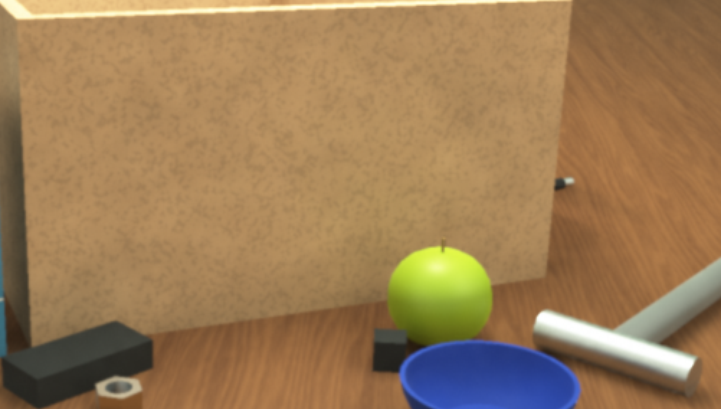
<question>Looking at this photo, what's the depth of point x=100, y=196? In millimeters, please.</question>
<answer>798 millimetres</answer>
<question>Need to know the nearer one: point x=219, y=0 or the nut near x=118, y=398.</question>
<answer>the nut near x=118, y=398</answer>
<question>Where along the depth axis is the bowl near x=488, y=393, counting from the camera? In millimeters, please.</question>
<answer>763 millimetres</answer>
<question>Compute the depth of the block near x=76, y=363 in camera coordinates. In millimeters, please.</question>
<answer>752 millimetres</answer>
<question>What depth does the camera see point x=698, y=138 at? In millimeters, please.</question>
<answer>1398 millimetres</answer>
